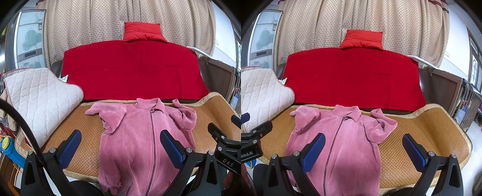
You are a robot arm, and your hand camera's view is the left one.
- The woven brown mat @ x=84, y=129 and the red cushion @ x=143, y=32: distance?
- My estimate is 48.5in.
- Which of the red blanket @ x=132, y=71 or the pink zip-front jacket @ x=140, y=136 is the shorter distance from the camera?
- The pink zip-front jacket is nearer the lens.
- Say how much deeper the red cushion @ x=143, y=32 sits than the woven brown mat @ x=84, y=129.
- Approximately 13.1in.
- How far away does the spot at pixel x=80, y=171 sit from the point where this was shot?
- The camera is 12.9in from the spot at pixel x=80, y=171.
